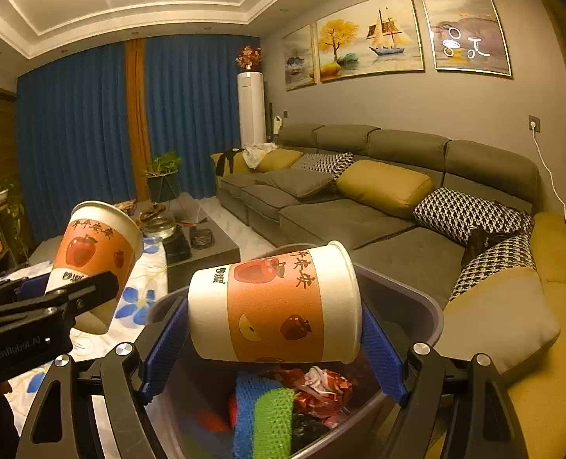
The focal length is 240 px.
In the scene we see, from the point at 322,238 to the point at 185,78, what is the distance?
2837mm

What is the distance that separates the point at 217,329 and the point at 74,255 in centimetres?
10.7

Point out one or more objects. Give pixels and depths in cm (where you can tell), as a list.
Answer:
- green mesh scrubber (273,424)
- long grey sofa (351,214): 133.5 cm
- dark grey trash bin (425,307): 17.8 cm

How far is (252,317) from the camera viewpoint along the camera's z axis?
9.9cm

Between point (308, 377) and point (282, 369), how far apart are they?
0.046m

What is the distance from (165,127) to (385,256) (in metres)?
2.930

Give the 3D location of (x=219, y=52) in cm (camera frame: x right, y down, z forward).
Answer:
(-83.8, -247.1, 260.5)

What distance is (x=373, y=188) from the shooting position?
1396mm

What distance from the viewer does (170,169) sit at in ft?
4.070

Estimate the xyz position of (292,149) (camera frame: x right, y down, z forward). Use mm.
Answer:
(112, -886, 2560)

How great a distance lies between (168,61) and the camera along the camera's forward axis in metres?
2.314

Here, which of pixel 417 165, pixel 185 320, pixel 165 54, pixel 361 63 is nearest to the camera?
pixel 185 320

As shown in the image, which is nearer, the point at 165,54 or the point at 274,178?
the point at 274,178

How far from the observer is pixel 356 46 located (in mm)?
1617

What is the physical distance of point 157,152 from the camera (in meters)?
2.676

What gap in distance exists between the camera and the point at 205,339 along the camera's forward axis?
10.1 cm

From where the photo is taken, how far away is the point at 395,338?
7.7 centimetres

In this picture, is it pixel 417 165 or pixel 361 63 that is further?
pixel 361 63
